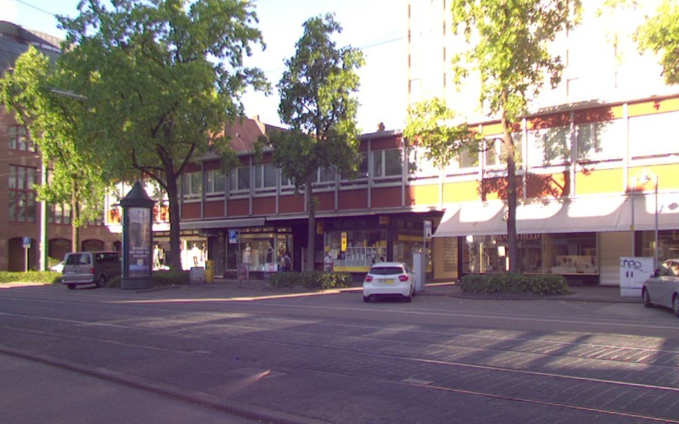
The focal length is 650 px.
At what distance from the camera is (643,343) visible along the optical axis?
10180mm

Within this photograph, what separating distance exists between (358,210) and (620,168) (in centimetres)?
1392

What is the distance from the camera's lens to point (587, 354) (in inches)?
351

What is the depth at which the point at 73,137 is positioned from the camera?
42.5m

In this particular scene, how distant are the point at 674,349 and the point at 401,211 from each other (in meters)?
24.8

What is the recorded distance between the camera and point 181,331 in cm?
1219

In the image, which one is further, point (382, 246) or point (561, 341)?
point (382, 246)

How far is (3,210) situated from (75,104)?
30.5 metres

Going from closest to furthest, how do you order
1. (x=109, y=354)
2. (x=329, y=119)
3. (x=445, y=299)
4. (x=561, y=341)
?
(x=109, y=354) < (x=561, y=341) < (x=445, y=299) < (x=329, y=119)

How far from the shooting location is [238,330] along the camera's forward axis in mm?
12276

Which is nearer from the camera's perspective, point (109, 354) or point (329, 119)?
point (109, 354)

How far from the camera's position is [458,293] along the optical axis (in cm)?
2733

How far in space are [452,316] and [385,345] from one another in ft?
27.2

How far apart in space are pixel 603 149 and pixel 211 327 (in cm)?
2104

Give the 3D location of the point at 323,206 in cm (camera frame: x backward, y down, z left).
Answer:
(-3713, -30, 88)

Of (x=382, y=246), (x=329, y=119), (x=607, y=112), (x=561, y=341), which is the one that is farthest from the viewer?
(x=382, y=246)

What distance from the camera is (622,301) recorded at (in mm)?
21496

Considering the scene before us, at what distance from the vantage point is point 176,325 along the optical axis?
43.6 feet

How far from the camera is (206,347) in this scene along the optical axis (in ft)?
32.4

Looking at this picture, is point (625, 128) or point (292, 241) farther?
point (292, 241)

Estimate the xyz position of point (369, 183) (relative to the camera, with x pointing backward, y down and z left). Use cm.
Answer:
(-3528, -147, -165)

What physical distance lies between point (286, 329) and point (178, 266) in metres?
26.9

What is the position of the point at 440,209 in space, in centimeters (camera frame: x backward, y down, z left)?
(-3275, -13, -515)
